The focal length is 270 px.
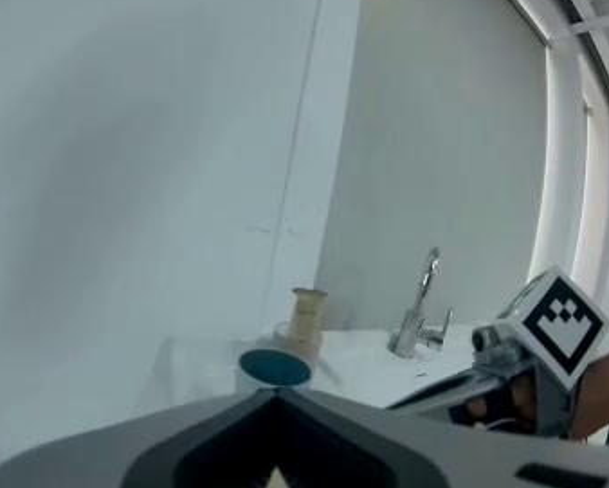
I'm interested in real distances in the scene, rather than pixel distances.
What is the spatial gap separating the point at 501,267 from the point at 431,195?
62.1cm

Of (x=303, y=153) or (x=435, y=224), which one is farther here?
(x=435, y=224)

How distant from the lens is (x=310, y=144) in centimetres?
49.6

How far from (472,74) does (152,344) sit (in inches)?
52.23

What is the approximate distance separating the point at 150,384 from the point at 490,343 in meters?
0.524

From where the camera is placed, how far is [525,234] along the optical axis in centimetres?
120.1

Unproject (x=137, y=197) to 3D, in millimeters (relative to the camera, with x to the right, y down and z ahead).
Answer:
(-264, -78, 385)

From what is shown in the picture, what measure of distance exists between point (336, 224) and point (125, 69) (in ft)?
1.848

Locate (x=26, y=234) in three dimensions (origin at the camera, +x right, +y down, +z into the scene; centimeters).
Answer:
(-44.5, -2.2, 30.9)

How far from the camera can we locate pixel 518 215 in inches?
44.73

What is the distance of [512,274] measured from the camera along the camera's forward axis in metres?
1.186

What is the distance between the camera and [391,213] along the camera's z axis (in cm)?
77.8

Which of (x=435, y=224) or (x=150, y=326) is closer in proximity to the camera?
(x=150, y=326)

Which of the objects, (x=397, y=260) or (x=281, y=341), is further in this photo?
(x=397, y=260)

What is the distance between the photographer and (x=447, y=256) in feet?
3.015

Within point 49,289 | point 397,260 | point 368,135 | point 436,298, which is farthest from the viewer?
point 436,298

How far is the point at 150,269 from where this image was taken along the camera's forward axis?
40.4 cm

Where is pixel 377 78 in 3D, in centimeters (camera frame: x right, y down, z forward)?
(21.2, -46.6, 70.4)

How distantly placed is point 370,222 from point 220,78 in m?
0.514

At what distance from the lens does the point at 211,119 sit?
1.375 feet

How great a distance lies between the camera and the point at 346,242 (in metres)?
0.724

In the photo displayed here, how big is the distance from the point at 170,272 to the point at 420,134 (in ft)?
2.603

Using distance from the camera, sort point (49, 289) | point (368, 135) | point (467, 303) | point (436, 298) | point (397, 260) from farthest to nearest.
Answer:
point (467, 303) > point (436, 298) > point (397, 260) > point (368, 135) > point (49, 289)
